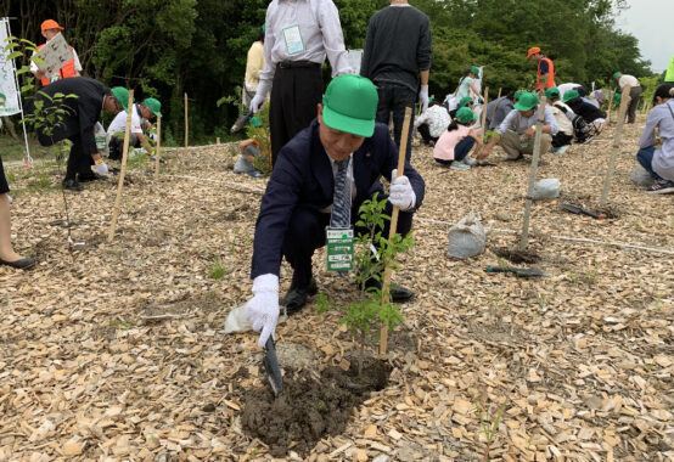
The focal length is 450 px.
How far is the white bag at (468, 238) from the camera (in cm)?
321.7
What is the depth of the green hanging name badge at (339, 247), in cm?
202.3
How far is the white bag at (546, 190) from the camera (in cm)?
448.0
